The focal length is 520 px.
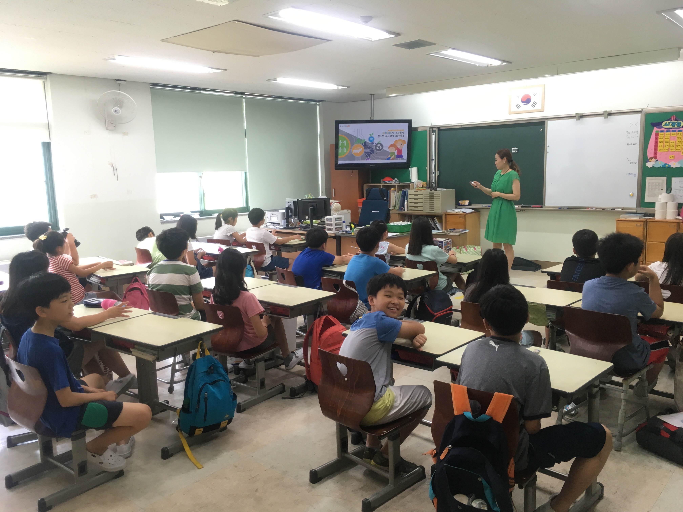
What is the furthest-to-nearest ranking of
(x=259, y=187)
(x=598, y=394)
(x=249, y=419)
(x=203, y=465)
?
(x=259, y=187) > (x=249, y=419) > (x=203, y=465) > (x=598, y=394)

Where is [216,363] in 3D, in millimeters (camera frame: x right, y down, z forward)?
(-712, 609, 2977)

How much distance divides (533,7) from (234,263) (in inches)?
117

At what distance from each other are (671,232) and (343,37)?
4469 mm

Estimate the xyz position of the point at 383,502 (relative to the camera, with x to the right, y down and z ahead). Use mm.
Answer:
(193, 1127, 2393)

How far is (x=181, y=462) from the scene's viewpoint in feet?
9.29

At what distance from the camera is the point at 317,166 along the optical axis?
994 centimetres

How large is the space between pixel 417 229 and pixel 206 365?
7.81 ft

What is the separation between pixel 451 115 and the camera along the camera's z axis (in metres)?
8.49

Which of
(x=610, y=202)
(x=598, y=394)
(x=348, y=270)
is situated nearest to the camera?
(x=598, y=394)

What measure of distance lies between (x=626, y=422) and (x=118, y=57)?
18.3ft

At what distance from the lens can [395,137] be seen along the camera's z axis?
886 cm

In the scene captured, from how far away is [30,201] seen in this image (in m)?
6.51

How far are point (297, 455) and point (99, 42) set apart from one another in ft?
13.4

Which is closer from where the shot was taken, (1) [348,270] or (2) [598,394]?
(2) [598,394]

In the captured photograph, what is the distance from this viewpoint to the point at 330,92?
867cm

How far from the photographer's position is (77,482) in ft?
8.40

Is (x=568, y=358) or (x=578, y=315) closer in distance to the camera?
(x=568, y=358)

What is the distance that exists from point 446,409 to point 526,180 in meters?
6.57

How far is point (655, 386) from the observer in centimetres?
351

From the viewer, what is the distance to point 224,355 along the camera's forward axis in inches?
137

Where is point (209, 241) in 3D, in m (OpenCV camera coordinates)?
(-1.66, -0.18, 6.61)

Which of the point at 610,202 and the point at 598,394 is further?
the point at 610,202
